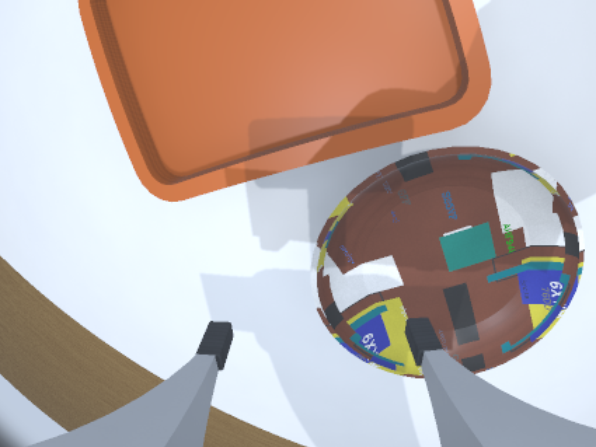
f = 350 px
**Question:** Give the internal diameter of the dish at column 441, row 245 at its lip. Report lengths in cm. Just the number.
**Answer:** 11.0

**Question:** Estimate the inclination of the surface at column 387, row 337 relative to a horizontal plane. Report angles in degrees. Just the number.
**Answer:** 34

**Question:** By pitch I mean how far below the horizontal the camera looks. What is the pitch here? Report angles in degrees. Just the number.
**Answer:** 59

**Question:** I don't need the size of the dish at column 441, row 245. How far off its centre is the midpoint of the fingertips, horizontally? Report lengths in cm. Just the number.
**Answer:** 5.0

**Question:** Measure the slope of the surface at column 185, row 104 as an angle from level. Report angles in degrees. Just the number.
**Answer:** 0

